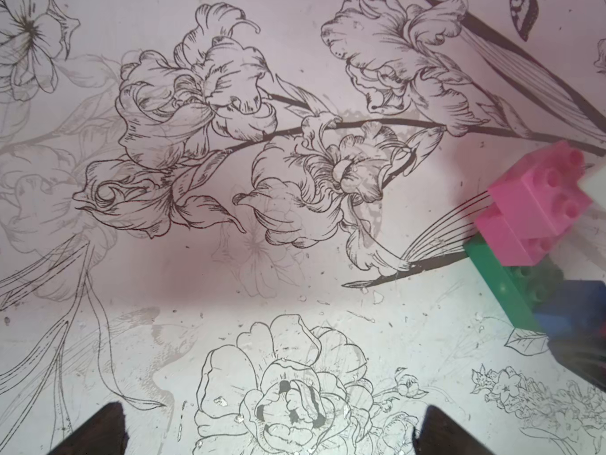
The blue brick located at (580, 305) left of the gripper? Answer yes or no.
no
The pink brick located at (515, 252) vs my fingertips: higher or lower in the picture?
higher
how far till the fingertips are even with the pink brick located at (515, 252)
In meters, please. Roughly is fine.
0.08
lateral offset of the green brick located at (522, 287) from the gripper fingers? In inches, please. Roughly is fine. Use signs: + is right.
6
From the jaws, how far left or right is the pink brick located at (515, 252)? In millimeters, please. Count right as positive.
130
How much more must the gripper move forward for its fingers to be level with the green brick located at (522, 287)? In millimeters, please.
85
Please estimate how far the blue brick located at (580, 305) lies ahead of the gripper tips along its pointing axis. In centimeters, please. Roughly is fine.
7
